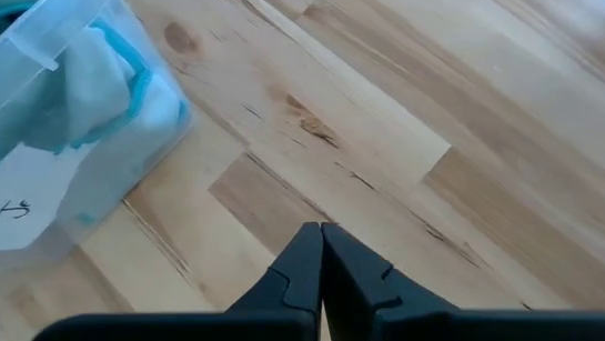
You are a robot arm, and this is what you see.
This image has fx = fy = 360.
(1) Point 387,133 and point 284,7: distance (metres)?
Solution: 0.13
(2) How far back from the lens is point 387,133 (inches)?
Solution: 10
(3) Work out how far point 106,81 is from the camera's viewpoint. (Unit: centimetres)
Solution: 17
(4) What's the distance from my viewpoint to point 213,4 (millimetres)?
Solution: 279
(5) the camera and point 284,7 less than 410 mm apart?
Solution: Yes
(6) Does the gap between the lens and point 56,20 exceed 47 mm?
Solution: Yes
